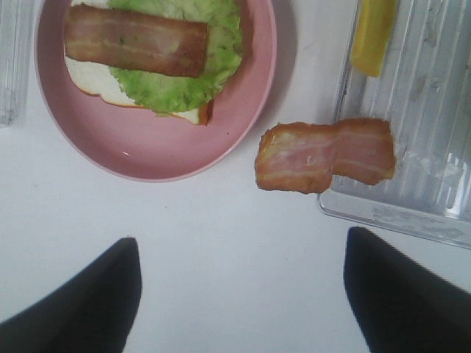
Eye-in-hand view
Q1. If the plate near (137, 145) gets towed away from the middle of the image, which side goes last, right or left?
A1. Right

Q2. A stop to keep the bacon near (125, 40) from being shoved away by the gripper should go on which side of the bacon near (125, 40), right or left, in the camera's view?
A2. Left

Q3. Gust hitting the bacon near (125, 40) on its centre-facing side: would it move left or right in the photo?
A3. Left

